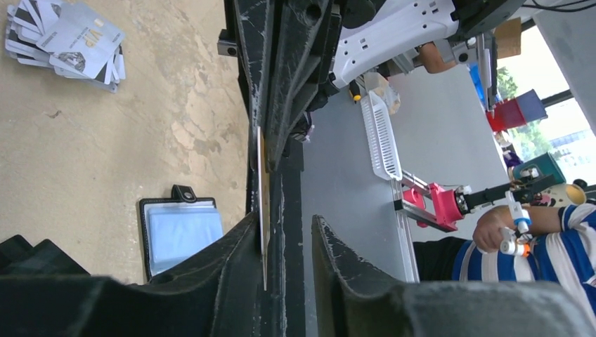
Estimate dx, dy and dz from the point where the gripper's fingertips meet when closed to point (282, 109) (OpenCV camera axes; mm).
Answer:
(-2, -56, 5)

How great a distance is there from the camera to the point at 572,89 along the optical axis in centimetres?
237.9

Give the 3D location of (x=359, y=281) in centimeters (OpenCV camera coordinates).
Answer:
(1.3, 2.6, 7.0)

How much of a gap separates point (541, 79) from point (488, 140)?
752 millimetres

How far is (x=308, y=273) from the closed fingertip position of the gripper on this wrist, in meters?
0.393

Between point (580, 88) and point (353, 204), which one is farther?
point (580, 88)

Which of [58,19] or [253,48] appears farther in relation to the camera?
[58,19]

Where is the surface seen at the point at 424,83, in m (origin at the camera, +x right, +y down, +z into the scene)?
(1.180, -0.855, 2.922)

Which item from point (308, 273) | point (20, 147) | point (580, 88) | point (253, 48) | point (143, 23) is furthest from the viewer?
point (580, 88)

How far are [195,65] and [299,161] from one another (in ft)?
0.823

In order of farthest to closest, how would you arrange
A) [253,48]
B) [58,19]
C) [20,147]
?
[58,19] > [20,147] > [253,48]

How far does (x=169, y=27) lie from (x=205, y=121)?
161 millimetres

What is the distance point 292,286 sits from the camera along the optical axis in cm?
47.6

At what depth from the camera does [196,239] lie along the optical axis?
0.376m

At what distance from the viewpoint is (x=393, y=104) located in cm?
100.5

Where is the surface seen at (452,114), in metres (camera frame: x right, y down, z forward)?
(1.334, -0.506, 2.666)

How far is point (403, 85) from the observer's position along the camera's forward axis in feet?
10.070

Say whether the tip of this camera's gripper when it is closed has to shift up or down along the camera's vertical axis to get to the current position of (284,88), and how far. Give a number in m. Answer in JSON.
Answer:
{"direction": "up", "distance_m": 0.066}

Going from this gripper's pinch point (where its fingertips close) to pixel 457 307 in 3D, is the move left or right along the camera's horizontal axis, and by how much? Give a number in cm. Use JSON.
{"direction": "right", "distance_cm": 2.4}

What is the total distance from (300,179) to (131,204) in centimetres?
30.6

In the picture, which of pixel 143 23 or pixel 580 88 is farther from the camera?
pixel 580 88

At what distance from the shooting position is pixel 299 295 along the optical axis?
0.481 m

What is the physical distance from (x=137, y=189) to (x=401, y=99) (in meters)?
3.050

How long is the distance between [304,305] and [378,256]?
28.9cm

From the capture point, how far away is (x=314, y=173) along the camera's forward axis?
624 mm

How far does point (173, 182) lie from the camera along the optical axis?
0.391 meters

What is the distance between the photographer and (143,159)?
37.1 cm
